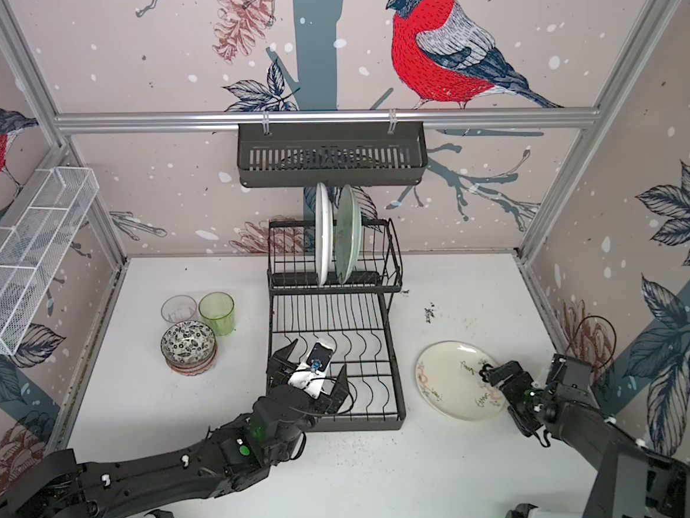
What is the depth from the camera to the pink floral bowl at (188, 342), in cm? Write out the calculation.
Edge pixels: (188, 320), (188, 365)
Actual span ≈ 10.3 cm
Span in pixels = 365 - 320 = 45 px
Focal length ≈ 430 px
Distance = focal length · actual span / span in pixels = 430 · 10.3 / 45 = 98.4 cm
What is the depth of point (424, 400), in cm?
92.9
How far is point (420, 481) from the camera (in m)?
0.838
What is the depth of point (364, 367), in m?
0.977
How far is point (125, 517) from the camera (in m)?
0.489
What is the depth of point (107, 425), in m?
0.918
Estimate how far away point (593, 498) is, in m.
0.475
